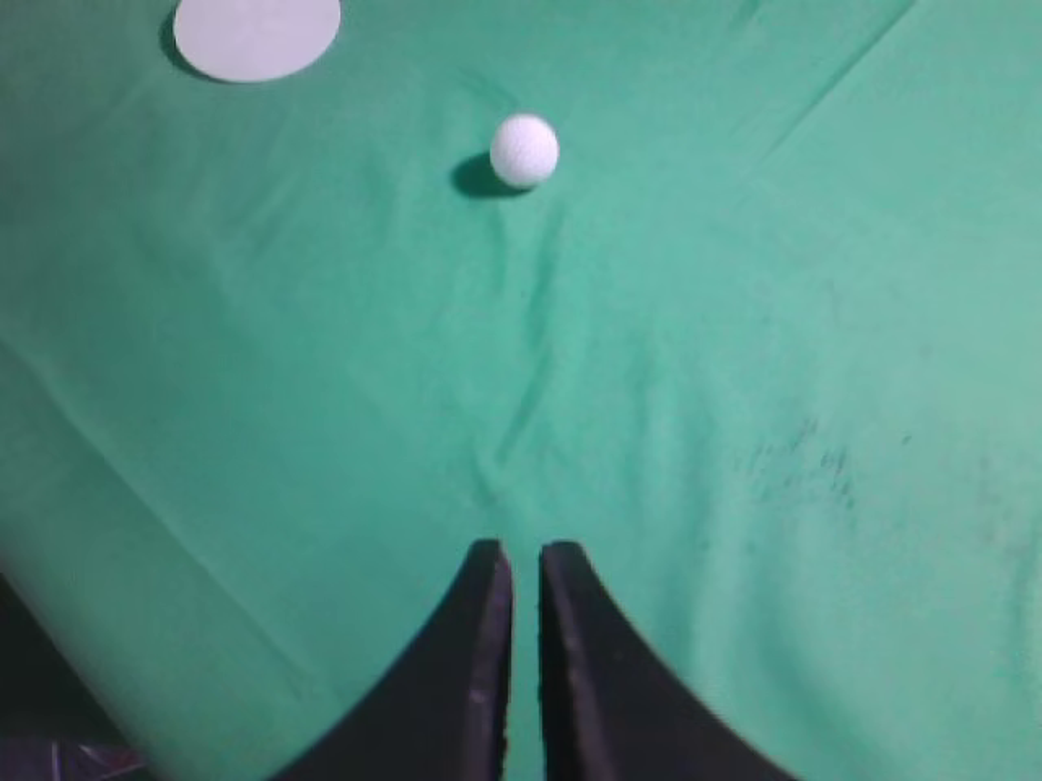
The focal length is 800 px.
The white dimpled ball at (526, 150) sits 46.1 centimeters from the camera.
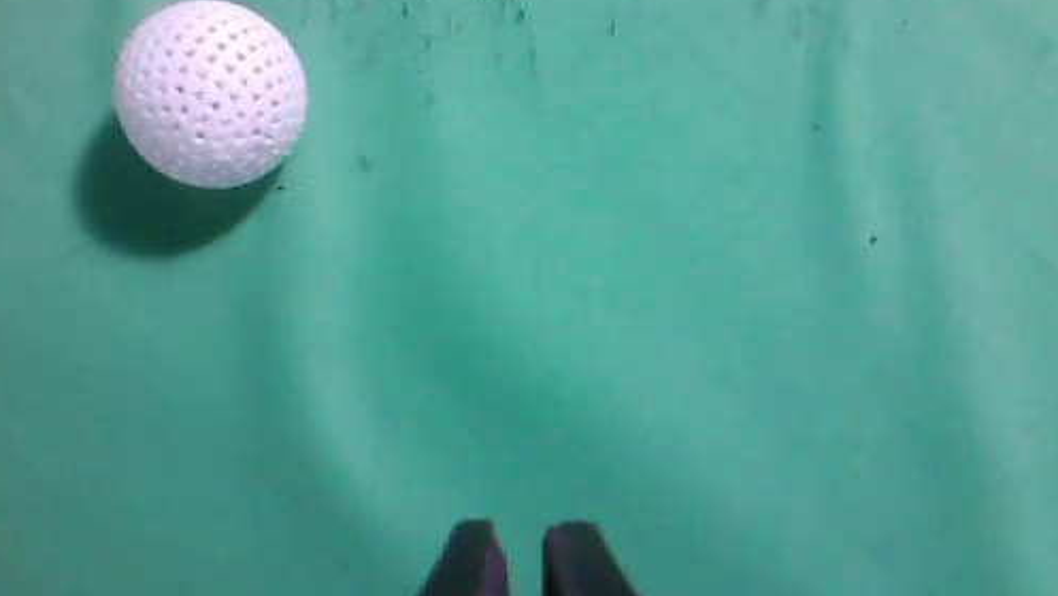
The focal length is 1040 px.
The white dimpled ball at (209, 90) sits 21.6 centimeters from the camera.
